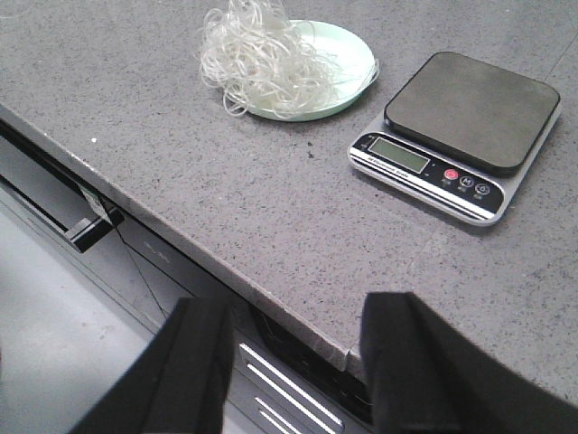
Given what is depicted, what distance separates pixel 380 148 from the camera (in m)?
0.425

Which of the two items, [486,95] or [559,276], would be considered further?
[486,95]

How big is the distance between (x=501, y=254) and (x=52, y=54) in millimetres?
571

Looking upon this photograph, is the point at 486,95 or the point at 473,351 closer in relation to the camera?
the point at 473,351

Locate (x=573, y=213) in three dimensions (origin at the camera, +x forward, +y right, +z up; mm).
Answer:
(400, 256, -6)

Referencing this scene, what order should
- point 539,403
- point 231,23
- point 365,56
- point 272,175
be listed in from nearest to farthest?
point 539,403
point 272,175
point 231,23
point 365,56

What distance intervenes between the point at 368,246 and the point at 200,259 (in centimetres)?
15.0

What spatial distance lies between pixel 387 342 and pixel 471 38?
0.587 metres

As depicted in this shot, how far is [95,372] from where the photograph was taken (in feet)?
3.868

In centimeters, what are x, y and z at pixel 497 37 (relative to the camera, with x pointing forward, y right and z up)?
(58.2, 27.4, 21.9)

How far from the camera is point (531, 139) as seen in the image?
409 mm

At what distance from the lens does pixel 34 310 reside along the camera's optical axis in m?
1.294

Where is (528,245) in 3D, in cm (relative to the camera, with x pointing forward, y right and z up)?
(37.9, 20.5, -3.3)

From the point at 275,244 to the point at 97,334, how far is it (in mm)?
1051

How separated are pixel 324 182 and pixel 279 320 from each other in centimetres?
14.0

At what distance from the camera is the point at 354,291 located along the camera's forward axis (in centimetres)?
35.5

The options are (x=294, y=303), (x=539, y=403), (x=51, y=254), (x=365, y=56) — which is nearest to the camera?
(x=539, y=403)

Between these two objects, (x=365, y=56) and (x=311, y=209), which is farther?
(x=365, y=56)

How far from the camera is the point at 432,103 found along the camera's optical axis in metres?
0.444

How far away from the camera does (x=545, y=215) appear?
1.308ft

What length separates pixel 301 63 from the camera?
0.462m

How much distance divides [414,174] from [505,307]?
132mm

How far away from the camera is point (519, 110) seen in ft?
1.421
